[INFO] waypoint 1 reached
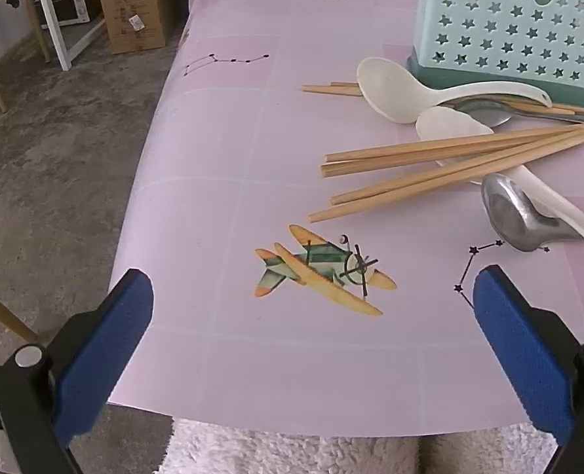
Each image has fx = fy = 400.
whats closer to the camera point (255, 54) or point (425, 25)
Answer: Point (425, 25).
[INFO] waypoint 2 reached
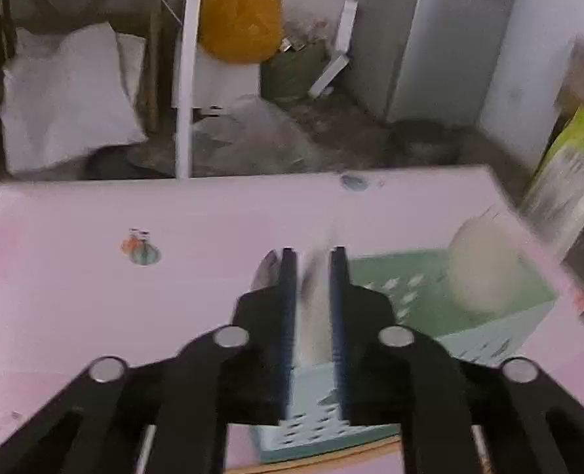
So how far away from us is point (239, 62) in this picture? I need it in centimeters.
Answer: 158cm.
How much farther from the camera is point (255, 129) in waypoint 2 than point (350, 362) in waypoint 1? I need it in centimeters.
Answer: 115cm.
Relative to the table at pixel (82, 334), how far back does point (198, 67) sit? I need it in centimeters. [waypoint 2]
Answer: 125cm.
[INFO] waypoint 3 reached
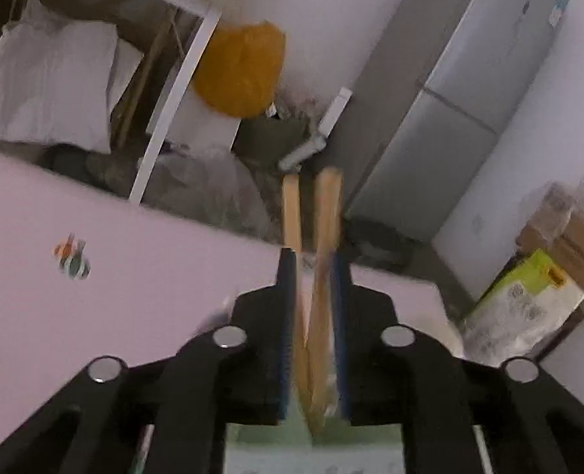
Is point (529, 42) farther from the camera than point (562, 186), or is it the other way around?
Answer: Point (529, 42).
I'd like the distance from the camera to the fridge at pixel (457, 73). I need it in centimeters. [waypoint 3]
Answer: 159cm.
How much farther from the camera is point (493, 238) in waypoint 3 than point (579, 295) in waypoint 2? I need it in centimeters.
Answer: 142cm.
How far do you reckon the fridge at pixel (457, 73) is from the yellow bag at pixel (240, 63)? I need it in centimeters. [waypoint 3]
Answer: 97cm.
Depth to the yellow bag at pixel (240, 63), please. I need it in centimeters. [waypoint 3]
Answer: 150cm.
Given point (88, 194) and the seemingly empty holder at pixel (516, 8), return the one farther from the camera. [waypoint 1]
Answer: Point (88, 194).
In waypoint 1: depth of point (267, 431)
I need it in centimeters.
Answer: 16cm.
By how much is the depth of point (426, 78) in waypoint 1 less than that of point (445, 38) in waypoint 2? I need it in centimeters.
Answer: 132cm.
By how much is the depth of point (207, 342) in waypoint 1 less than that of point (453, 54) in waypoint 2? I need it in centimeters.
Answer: 150cm.
